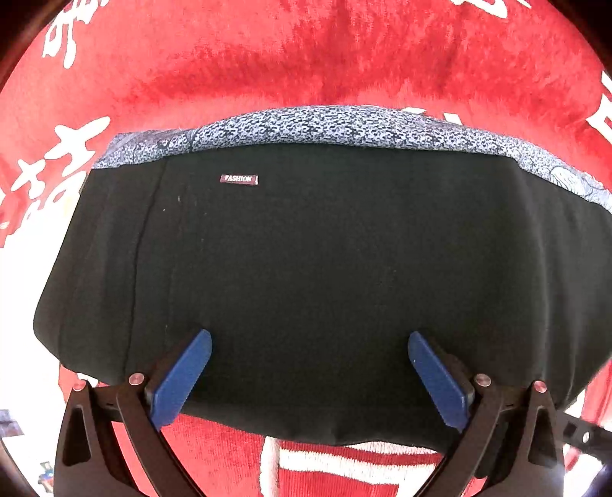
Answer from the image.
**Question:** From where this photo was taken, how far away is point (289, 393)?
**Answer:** 11.7 cm from the camera.

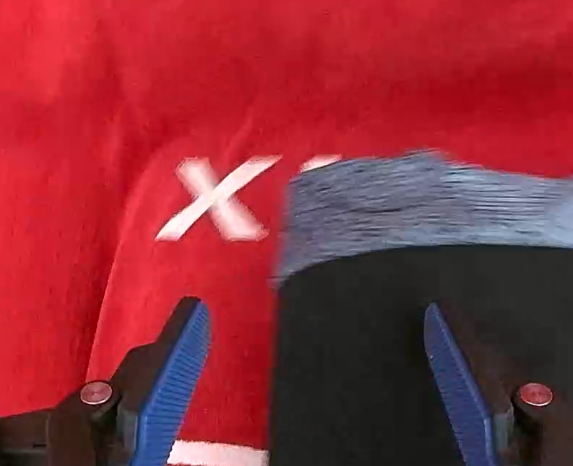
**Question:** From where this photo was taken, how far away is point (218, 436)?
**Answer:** 19.5 cm from the camera.

